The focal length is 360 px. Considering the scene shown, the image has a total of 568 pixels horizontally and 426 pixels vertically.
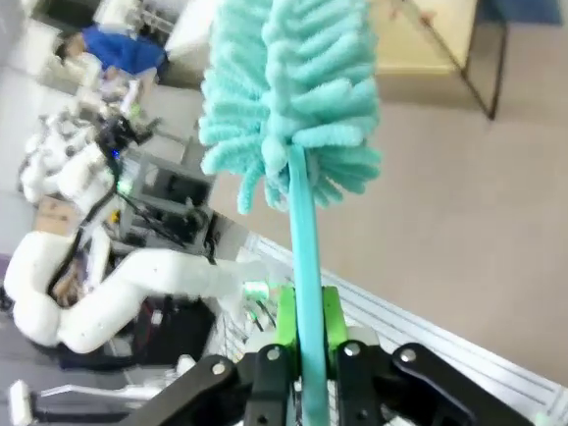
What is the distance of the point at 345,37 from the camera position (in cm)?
12.6

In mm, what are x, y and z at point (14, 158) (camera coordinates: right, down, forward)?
(-4313, -867, 4427)

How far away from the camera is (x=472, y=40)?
42.4cm

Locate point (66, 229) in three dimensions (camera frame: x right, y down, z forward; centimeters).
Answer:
(-191.6, 14.1, 269.7)

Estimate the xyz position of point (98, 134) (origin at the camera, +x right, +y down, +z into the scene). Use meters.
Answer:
(-0.524, -0.219, 0.886)

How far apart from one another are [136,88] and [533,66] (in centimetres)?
218.8

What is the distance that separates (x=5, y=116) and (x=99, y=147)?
521.6 cm

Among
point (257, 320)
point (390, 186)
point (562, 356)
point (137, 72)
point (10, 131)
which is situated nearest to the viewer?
point (562, 356)

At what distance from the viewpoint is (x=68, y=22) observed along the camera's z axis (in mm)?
4282

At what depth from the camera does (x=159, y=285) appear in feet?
2.54

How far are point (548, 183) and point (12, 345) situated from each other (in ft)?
13.71

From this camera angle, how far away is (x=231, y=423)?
0.10m

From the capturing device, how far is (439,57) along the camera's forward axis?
1.482 ft

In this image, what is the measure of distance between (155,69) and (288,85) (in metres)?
2.32

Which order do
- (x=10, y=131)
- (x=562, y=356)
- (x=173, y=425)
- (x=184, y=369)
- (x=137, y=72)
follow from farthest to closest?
(x=10, y=131), (x=137, y=72), (x=184, y=369), (x=562, y=356), (x=173, y=425)

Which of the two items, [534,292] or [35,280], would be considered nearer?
[534,292]

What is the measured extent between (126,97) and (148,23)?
3.22 meters

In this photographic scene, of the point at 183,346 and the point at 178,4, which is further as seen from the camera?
the point at 178,4

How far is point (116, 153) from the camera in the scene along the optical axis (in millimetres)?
899

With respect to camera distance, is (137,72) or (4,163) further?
(4,163)

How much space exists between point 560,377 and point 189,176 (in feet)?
7.89

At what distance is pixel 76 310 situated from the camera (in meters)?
0.70

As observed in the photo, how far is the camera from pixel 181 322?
2.24 meters
